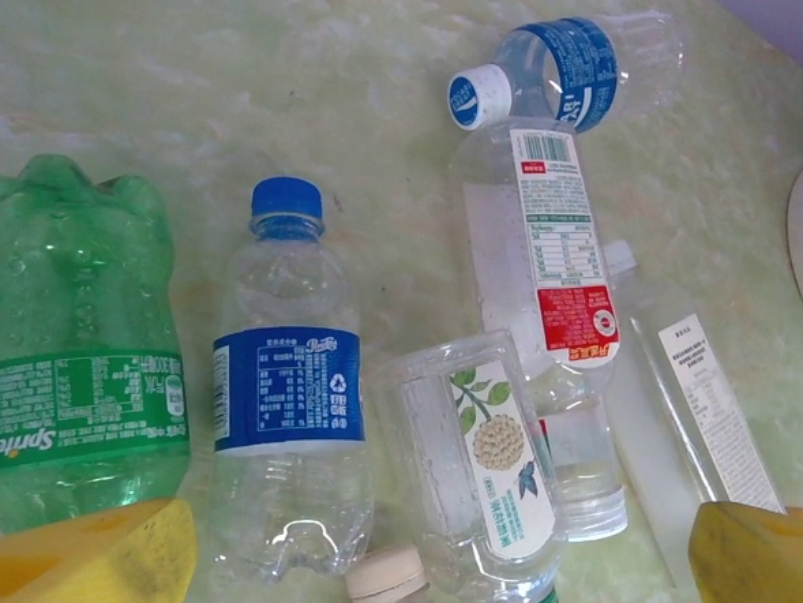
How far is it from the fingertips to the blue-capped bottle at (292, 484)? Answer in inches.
4.2 inches

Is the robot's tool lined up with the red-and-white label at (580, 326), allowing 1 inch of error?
nope

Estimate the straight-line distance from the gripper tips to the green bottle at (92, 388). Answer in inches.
5.0 inches

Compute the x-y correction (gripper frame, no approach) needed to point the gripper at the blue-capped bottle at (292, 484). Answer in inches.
2.1 inches left and 2.6 inches down

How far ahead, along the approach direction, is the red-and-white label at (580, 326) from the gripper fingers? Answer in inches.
5.9 inches

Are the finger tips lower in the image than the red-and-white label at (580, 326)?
yep

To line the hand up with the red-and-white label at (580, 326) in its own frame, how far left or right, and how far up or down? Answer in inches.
2.5 inches right and 1.9 inches down

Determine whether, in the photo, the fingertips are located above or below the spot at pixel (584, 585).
above

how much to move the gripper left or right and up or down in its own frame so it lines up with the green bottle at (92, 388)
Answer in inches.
4.3 inches left and 0.9 inches down

